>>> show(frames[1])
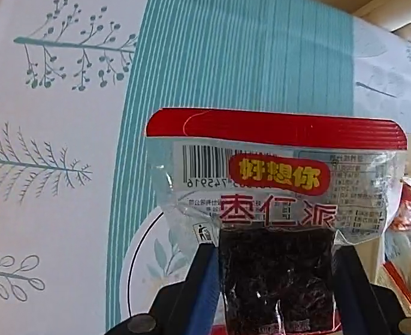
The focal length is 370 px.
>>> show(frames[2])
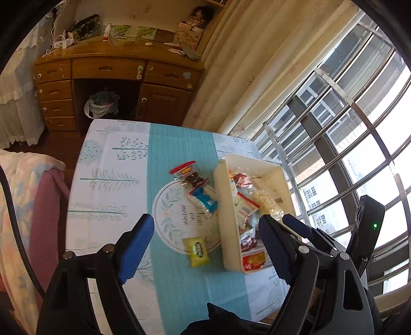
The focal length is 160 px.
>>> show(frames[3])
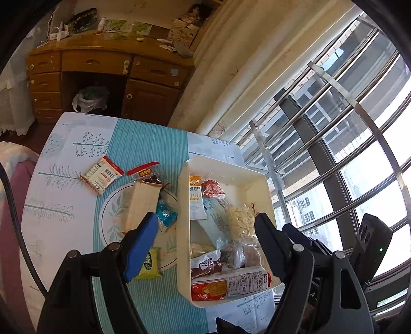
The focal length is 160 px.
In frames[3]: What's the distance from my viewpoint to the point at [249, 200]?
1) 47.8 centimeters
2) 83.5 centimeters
1
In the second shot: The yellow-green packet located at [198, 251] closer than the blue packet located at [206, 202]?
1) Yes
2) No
1
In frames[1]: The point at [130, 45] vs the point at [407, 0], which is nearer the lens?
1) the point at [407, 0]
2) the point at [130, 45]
2
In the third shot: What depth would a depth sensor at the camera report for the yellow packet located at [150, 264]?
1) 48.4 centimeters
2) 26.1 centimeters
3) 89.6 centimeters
2
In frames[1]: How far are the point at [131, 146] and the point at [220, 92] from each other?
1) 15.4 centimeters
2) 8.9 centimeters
2
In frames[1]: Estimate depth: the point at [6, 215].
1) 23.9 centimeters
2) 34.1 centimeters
1
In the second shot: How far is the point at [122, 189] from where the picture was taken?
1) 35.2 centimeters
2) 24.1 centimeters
1
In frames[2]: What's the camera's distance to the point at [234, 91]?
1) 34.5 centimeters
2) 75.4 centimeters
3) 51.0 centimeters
3
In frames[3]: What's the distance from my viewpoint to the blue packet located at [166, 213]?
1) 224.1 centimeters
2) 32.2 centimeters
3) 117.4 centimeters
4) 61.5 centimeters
2
